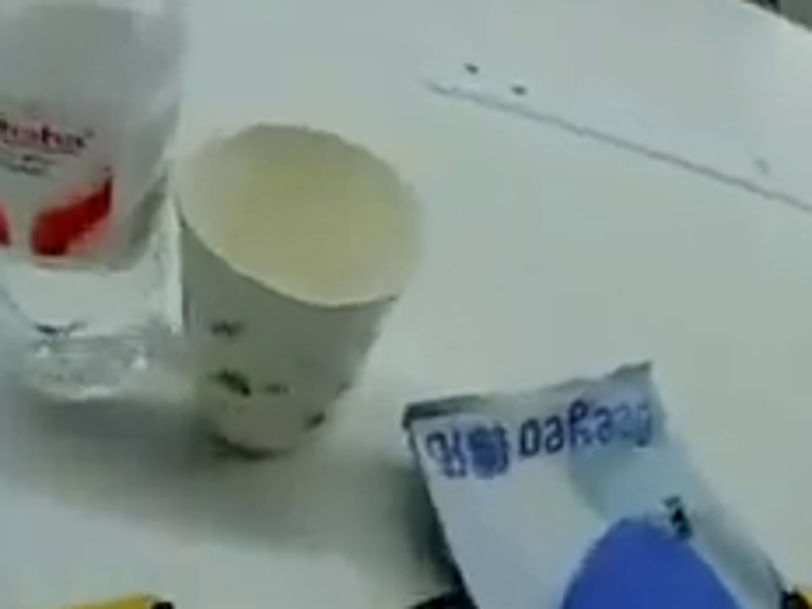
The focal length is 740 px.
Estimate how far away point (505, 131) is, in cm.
42.9
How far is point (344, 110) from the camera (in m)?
0.390
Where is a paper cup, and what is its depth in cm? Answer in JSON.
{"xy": [299, 229], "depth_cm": 19.0}
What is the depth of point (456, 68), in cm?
47.1
